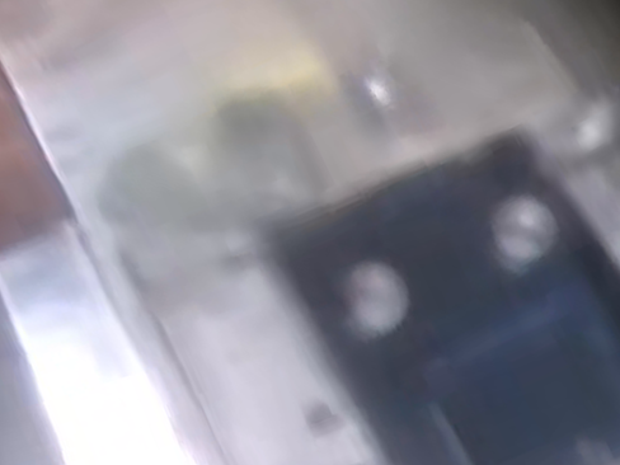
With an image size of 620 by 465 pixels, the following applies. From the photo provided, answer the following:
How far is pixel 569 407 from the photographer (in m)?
0.637

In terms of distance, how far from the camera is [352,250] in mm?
688

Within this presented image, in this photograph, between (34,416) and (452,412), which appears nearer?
(452,412)

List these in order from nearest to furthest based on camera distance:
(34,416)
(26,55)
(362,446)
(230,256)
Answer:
(362,446) → (230,256) → (26,55) → (34,416)

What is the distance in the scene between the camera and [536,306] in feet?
2.212

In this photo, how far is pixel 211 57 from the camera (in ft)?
3.012

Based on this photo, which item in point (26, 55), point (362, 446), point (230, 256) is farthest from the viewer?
point (26, 55)

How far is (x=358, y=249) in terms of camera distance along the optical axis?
0.688 m

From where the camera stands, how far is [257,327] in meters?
0.671

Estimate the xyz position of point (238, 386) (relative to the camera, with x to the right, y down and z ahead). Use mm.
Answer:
(-47, 101, 654)

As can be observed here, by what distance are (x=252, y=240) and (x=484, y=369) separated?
0.592 ft

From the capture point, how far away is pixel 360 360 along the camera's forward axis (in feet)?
2.153

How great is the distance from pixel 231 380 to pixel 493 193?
0.728 feet

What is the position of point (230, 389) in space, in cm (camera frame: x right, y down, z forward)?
(-5.2, 10.3, 65.3)

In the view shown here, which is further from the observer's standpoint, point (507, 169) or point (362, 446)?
point (507, 169)

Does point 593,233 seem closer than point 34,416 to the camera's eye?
Yes

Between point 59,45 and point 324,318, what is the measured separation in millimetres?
417

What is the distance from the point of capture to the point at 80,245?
2.538 ft

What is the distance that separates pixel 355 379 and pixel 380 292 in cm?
6.4

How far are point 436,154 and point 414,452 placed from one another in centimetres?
21.7

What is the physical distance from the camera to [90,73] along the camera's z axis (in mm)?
918

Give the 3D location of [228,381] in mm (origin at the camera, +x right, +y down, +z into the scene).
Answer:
(-54, 98, 656)

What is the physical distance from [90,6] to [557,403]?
1.882ft
